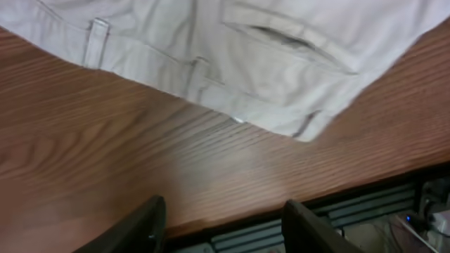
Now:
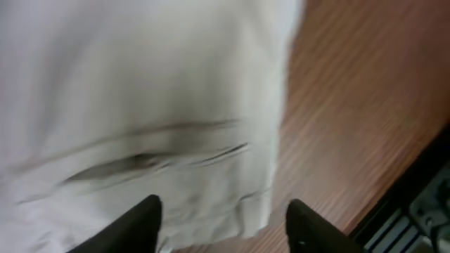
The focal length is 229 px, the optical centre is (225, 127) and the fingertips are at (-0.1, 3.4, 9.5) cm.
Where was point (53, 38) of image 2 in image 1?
out of view
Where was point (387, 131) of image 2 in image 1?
[446, 130]
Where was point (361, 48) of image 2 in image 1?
out of view
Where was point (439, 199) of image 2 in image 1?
[444, 191]
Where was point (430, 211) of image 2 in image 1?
[433, 195]
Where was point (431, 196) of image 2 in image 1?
[441, 186]
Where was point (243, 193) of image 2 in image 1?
[325, 107]
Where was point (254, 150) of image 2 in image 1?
[357, 81]
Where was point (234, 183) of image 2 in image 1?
[328, 95]
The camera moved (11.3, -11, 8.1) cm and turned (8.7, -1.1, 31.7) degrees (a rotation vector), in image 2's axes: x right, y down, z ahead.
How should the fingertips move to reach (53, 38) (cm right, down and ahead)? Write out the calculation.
Same point in image 1: out of view, so can't triangulate
Depth by eye ≈ 14.6 cm
Right of the camera = (x - centre x) · depth / focal length = (53 - 225) · 14.6 / 229 = -11.0 cm
Down from the camera = (y - centre y) · depth / focal length = (38 - 127) · 14.6 / 229 = -5.7 cm
Offset = (right, down, depth) - fingertips = (-11.0, -5.7, 14.6) - (-0.1, 3.4, 9.5) = (-10.9, -9.1, 5.1) cm
Between the fingers? no
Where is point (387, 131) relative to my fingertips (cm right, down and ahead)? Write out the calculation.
Same point in image 1: (446, 130)
Lens distortion: small
Corrected for the turn = (446, 130) rotated by (-8.7, 1.1, -31.7) degrees = (426, 46)
Disparity in y = 46 - 131 = -85 px
Pixels from centre = 46 - 127 = -81 px
Depth = (focal length · move down - pixels from centre · move ahead) / disparity = (229 · (-11) - (-81) · 8.1) / (-85) = (-2519 - (-656.1)) / (-85) = -1862.9 / (-85) = 21.9 cm
Right of the camera ≈ 15.7 cm
Down from the camera ≈ 0.4 cm
Offset = (right, down, depth) - fingertips = (15.7, 0.4, 21.9) - (-0.1, 3.4, 9.5) = (15.8, -3.0, 12.4) cm
Between the fingers? no
